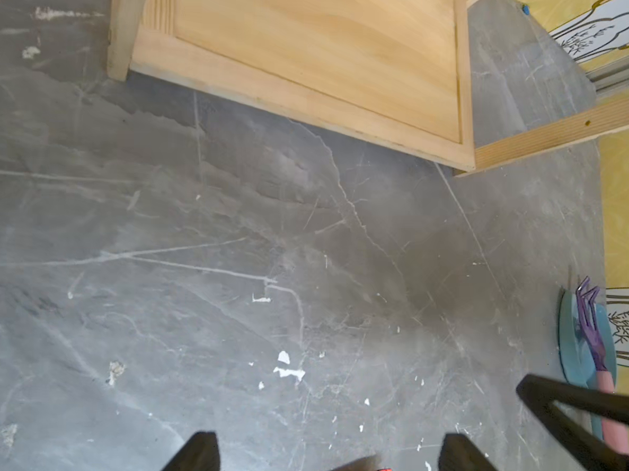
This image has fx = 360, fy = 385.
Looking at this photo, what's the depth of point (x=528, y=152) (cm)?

29.8 cm from the camera.

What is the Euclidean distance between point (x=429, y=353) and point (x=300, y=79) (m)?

Roughly 0.236 m in a straight line.

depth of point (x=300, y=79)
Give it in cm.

Estimated at 23.8 cm.

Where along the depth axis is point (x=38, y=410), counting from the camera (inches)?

The camera is 6.3 in from point (x=38, y=410).

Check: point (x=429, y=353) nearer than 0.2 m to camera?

No

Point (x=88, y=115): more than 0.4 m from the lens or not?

No

